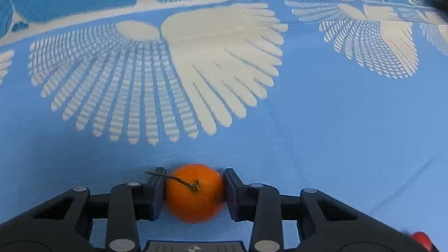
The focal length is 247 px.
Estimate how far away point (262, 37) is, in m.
0.234
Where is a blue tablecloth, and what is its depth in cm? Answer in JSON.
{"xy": [336, 131], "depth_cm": 19.1}
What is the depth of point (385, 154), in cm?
18.3
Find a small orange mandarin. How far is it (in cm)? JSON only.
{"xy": [194, 195], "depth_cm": 12.7}
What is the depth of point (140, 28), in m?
0.228
